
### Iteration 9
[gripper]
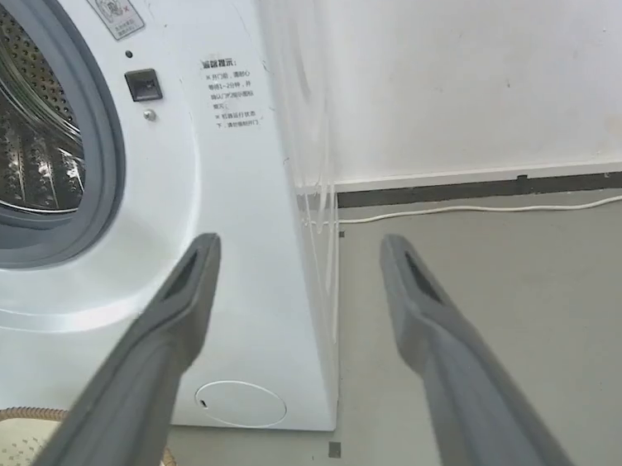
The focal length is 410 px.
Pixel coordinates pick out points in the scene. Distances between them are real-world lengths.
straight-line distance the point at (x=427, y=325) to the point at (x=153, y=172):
29.5 centimeters.
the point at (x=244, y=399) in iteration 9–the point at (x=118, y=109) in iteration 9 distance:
36.3 centimeters.

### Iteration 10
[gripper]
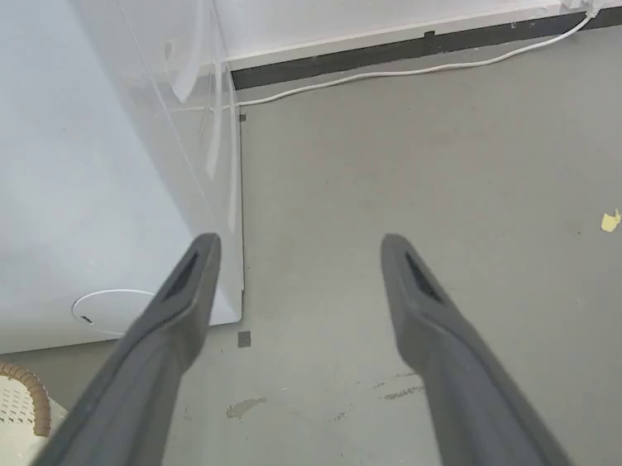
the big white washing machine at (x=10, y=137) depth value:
23.9 centimeters.
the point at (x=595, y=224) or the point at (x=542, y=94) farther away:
The point at (x=542, y=94).
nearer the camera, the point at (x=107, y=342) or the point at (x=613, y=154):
The point at (x=107, y=342).
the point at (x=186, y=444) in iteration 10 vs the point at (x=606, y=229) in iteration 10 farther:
The point at (x=606, y=229) in iteration 10.
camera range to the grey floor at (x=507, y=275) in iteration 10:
53.2 centimeters.
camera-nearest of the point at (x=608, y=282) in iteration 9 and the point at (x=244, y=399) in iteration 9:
The point at (x=244, y=399) in iteration 9.
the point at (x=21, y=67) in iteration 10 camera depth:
20.6 centimeters.
